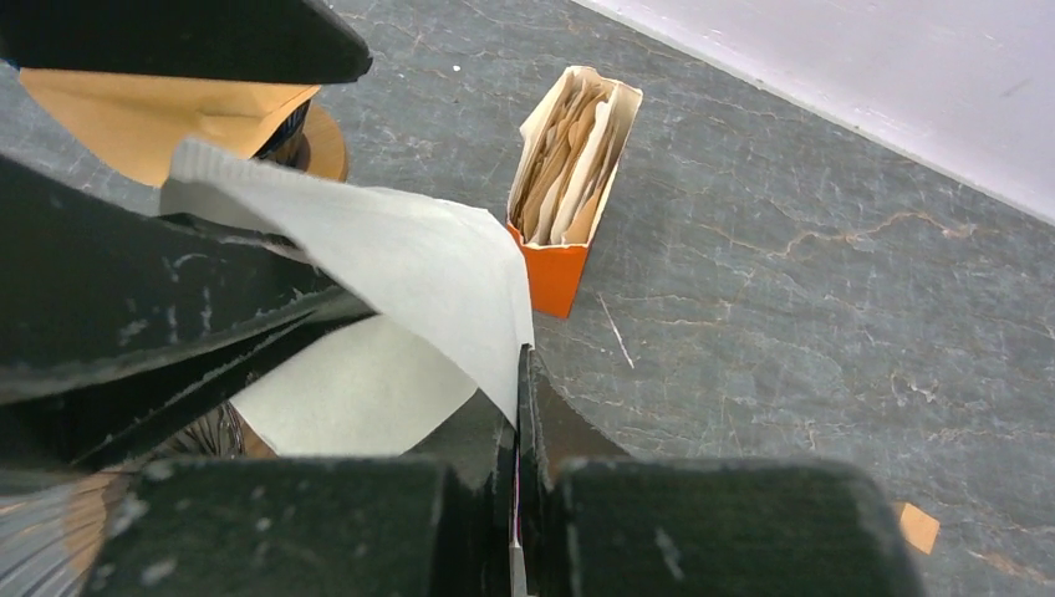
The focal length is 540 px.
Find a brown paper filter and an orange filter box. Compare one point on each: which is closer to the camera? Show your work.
Brown paper filter: pixel (130, 115), depth ≈ 25.7 cm
Orange filter box: pixel (576, 127), depth ≈ 36.2 cm
Compare the depths: 25.7 < 36.2
Answer: brown paper filter
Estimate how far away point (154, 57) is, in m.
0.121
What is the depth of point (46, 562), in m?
0.223
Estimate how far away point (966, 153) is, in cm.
51.2
